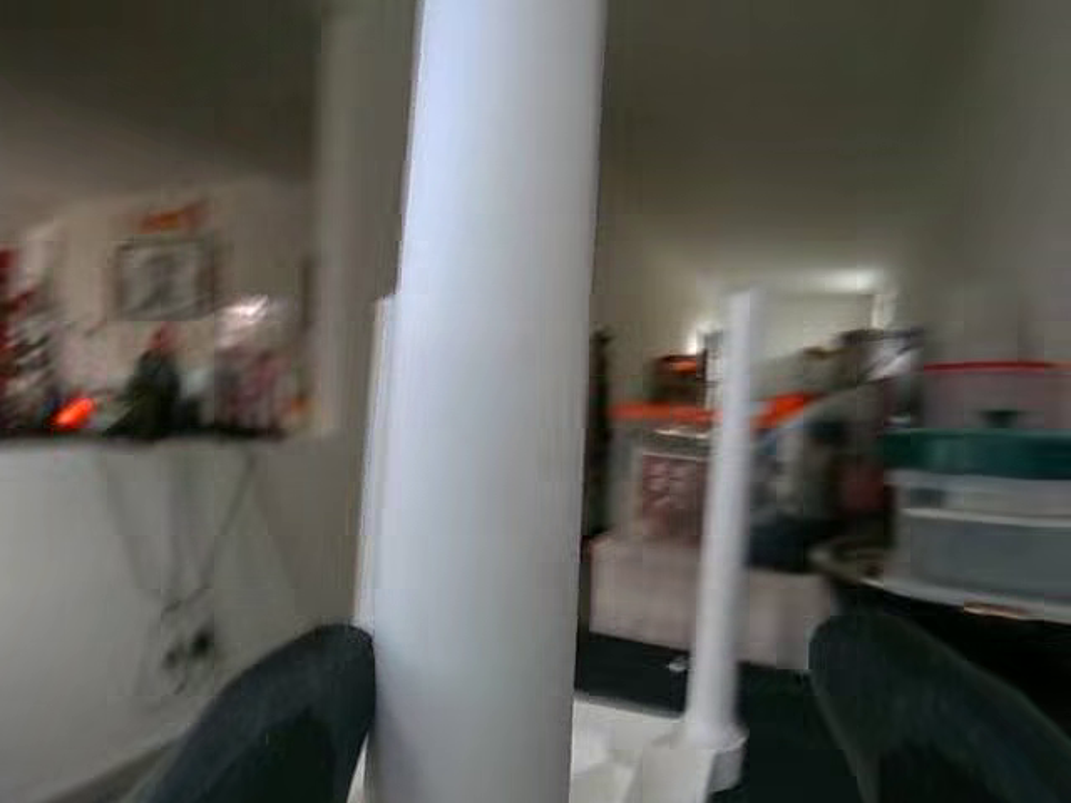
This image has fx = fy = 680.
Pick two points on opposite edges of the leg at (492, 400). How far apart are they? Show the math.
Actual size ≈ 2.7 cm
Edge pixels: (389, 396), (585, 405)
Size in the image = sqrt((585 - 389)^2 + (405 - 396)^2) = 196 px
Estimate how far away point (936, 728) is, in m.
0.07
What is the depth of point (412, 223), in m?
0.10
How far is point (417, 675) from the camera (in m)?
0.08
